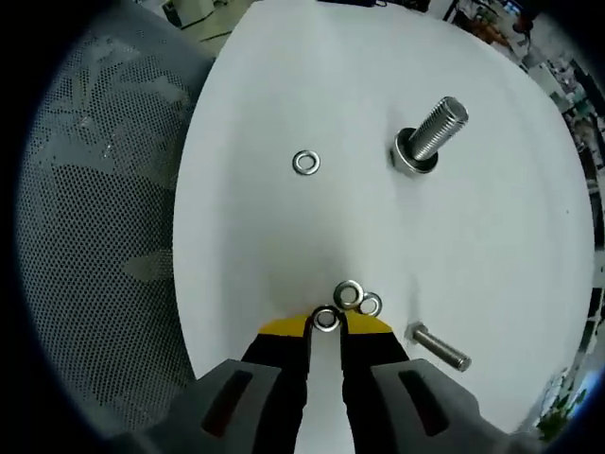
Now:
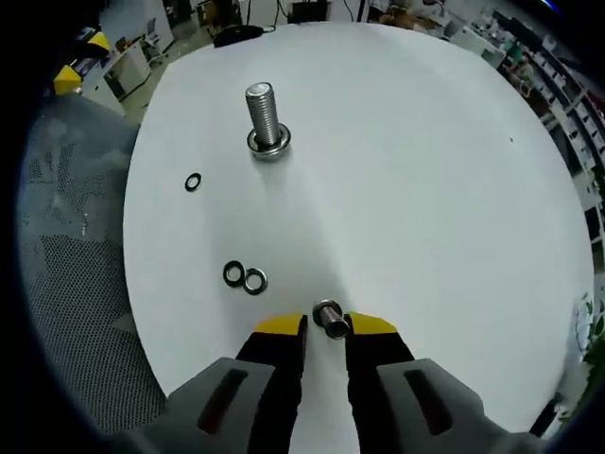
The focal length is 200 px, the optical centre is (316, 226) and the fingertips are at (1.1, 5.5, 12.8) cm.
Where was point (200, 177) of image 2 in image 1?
[316, 161]
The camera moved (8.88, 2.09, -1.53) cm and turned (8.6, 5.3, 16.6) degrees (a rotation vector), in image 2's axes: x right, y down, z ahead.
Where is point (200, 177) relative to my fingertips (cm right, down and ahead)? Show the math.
Match in image 1: (316, 161)
Lens distortion: too large to triangulate
Estimated depth ≈ 16.0 cm
Right of the camera ≈ -10.8 cm
Down from the camera ≈ -4.6 cm
Offset = (right, down, depth) − fingertips = (-10.8, -4.6, 16.0) − (1.1, 5.5, 12.8) = (-11.9, -10.1, 3.2) cm
Would closing now pinch that exact spot? no
